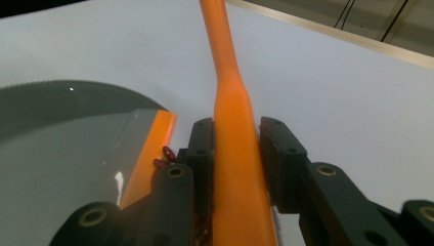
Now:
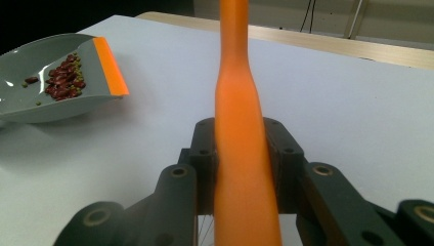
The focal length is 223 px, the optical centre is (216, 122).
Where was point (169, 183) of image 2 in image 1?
on the gripper
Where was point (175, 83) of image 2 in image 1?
[248, 66]
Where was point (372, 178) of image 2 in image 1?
out of view
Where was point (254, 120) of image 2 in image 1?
moved
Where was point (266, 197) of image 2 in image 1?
moved
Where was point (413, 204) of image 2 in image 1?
on the gripper
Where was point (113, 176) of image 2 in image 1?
hidden
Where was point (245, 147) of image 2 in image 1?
moved
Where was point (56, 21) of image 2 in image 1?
out of view
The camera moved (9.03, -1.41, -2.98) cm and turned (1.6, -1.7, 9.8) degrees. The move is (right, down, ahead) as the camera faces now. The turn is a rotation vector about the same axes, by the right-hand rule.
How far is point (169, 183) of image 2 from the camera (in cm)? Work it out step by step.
Same point in image 1: it moves with the camera, so can't triangulate
Depth ≈ 6.6 cm
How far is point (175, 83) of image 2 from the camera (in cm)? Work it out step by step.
Same point in image 1: (248, 66)
Lens distortion: small
Without the rotation = (248, 66) rotated by (-1.6, 1.7, -9.8) degrees = (245, 67)
Shift in x = 245 - 175 = 70 px
Pixels from centre = 245 - 216 = 29 px
Depth = (focal length · move right - pixels from centre · move ahead) / shift = (223 · 9.03 - 29 · (-2.98)) / 70 = (2013.69 - (-86.42)) / 70 = 2100.11 / 70 = 30.0 cm
